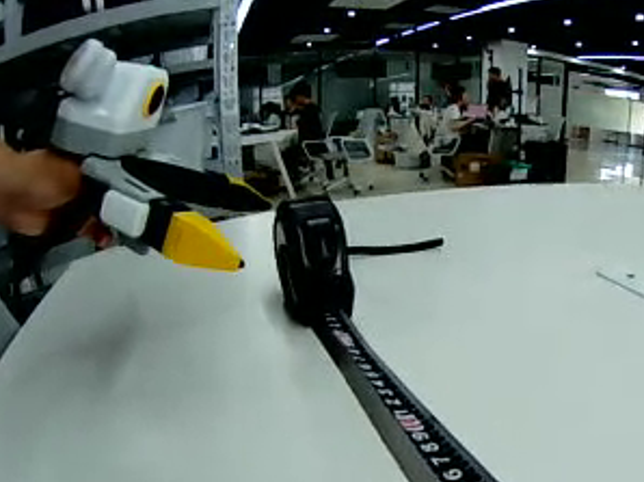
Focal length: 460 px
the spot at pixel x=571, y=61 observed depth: 526.3 cm
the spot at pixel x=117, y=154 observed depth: 29.0 cm
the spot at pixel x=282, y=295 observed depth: 39.7 cm
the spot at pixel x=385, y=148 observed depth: 564.0 cm
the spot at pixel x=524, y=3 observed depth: 503.0 cm
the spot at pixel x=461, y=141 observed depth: 477.3 cm
